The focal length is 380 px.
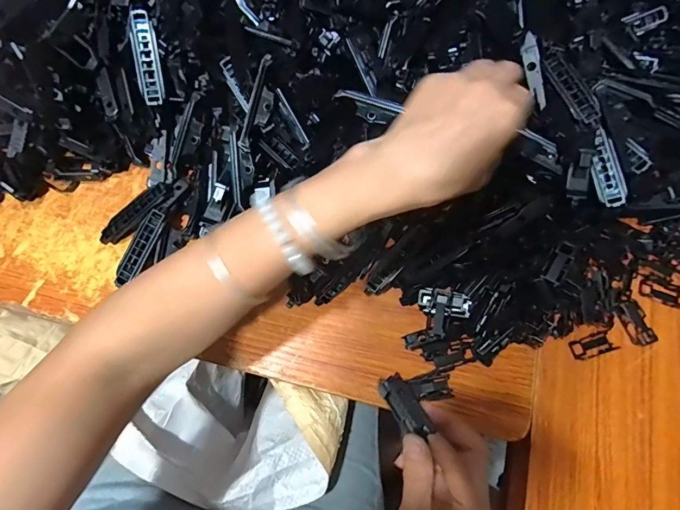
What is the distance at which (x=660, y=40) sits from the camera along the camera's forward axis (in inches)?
13.24

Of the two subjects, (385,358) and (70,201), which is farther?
(70,201)

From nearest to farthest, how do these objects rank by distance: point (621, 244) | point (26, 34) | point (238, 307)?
point (238, 307)
point (26, 34)
point (621, 244)

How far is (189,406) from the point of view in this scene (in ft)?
1.50

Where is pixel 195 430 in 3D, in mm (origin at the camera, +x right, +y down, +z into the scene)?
(-170, 207, 452)

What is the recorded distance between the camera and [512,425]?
32.6 cm

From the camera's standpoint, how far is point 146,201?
0.35 m

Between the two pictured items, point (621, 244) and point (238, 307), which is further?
point (621, 244)

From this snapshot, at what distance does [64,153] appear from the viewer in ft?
1.22

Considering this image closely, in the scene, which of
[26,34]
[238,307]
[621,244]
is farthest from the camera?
[621,244]

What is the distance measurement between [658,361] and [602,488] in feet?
0.41

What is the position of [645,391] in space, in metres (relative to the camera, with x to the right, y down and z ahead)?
(0.273, 0.122, 0.342)

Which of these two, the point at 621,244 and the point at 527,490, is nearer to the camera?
the point at 527,490

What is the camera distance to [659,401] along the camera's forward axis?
33.8 cm

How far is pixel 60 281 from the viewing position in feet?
1.16

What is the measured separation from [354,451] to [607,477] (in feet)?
0.78

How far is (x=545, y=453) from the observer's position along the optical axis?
1.062 feet

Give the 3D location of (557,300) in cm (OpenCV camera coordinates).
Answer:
(17.8, 3.7, 31.4)

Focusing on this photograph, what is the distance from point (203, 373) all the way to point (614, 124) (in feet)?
1.72

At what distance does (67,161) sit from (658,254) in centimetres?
57.9

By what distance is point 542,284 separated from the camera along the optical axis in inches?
12.40

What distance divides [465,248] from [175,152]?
275 mm

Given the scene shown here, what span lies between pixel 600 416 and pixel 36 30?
0.58m
